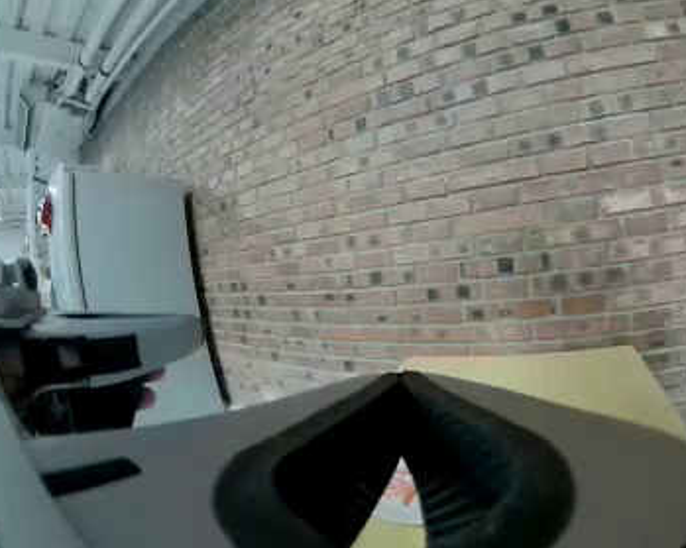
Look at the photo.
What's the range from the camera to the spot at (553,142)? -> Estimated at 54.7 centimetres.
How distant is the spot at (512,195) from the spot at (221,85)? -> Around 136.1 centimetres, point to point.
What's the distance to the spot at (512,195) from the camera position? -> Depth: 63.3 centimetres.
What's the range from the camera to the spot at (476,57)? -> Approximately 59.9 centimetres.
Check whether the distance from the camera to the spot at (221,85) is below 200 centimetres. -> Yes
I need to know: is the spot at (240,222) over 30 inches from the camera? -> Yes
